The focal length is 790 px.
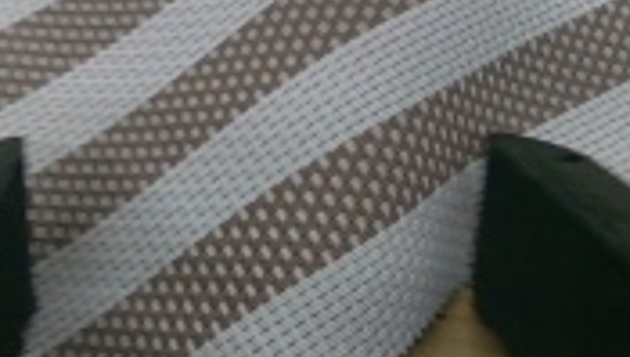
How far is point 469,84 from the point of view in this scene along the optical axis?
134mm

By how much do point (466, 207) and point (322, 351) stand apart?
0.103 feet

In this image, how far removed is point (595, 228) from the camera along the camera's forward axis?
0.081 meters

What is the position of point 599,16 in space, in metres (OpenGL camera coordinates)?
(0.048, 0.028, -0.143)

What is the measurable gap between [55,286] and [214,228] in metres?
0.026

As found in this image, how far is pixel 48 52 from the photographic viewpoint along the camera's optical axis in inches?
5.15

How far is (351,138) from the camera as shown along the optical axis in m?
0.126

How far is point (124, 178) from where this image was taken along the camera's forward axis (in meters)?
0.123

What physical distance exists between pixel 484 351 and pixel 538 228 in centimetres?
4.5

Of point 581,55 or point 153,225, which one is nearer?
point 153,225

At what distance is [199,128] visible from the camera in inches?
4.96

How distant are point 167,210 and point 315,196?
2.3 centimetres

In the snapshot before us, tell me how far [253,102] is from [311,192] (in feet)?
0.057

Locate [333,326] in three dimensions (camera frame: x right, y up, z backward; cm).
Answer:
(0.2, -2.2, -12.3)

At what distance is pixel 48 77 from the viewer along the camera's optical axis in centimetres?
12.9

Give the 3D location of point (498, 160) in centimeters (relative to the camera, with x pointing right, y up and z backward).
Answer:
(2.1, 0.2, -9.8)

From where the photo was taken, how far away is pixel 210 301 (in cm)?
12.0

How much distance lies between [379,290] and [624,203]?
0.156ft

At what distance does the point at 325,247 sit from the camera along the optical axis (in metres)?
0.123
